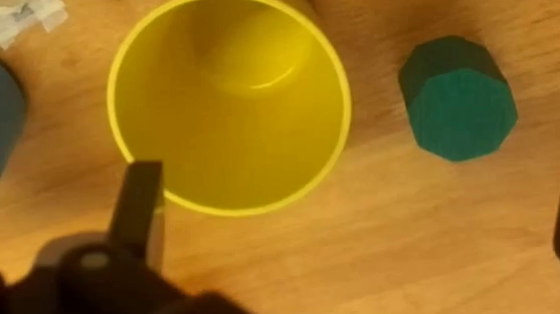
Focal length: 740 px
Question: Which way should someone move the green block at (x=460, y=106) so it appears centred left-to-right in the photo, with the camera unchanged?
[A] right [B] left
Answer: [B]

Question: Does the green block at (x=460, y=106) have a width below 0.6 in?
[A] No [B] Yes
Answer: [A]

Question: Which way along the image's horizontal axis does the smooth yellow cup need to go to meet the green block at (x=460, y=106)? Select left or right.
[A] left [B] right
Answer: [B]

